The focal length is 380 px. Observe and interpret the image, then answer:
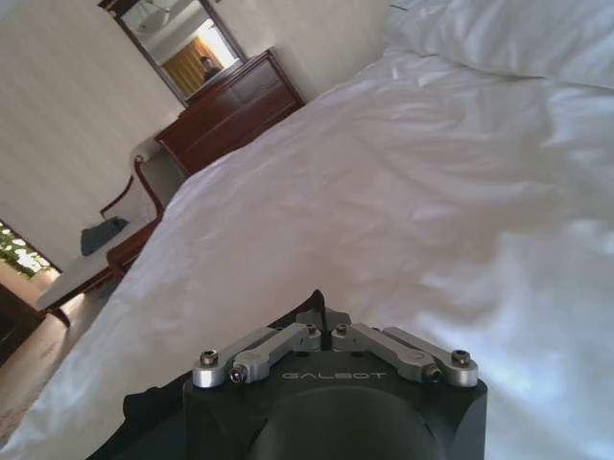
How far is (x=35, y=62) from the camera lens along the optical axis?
10.386ft

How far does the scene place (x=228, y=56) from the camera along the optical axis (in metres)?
3.140

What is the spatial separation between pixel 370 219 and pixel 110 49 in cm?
348.2

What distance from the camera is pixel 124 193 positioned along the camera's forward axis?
364.7cm

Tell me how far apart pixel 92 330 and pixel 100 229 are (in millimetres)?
3099

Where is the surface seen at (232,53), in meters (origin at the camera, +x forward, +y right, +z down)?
(3.127, -0.590, -1.511)

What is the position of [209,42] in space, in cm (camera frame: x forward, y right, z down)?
(309.2, -77.5, -158.3)

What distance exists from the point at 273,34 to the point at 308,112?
7.053ft

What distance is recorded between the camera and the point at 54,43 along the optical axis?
309.9 cm

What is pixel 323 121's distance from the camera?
105.6 cm

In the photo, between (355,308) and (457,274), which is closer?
(457,274)

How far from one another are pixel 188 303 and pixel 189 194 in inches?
34.21

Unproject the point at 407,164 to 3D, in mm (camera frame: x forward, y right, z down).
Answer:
(566, 156, -104)

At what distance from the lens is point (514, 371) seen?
24.5 centimetres

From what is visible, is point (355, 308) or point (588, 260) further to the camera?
point (355, 308)

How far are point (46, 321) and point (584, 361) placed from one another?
17.403ft

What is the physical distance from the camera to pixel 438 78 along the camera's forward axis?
2.675ft

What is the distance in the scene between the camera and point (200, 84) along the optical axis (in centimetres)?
323.6

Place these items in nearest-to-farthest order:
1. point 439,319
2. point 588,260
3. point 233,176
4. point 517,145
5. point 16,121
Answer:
point 588,260 → point 439,319 → point 517,145 → point 233,176 → point 16,121

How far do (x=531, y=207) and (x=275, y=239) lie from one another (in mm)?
393

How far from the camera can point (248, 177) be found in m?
1.060

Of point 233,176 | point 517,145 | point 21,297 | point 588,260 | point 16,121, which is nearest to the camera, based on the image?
point 588,260

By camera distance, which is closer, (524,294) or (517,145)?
(524,294)
